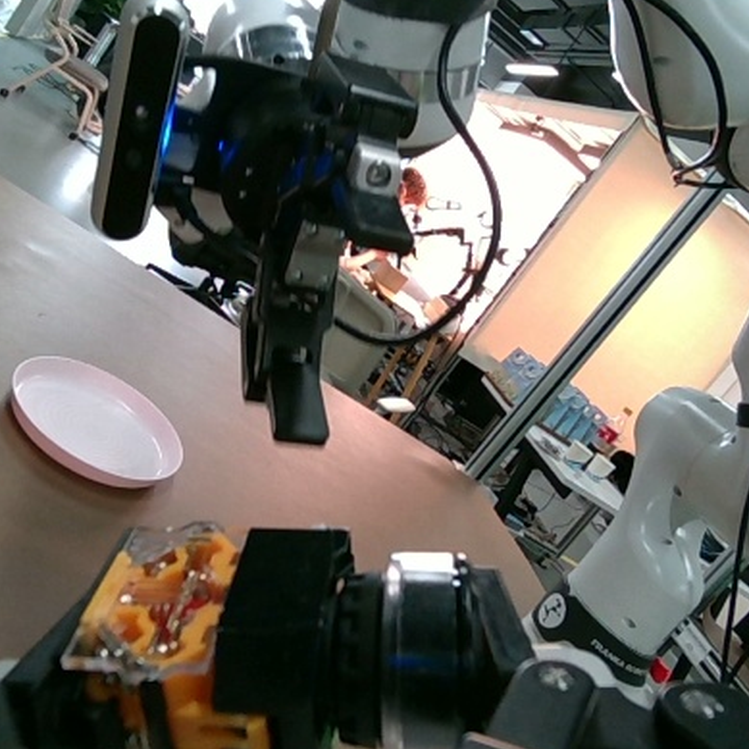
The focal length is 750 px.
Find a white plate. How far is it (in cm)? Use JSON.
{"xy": [93, 424], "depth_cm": 76.8}
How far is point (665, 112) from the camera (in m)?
0.492
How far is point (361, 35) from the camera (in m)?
0.390
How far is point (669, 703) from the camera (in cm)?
10.2
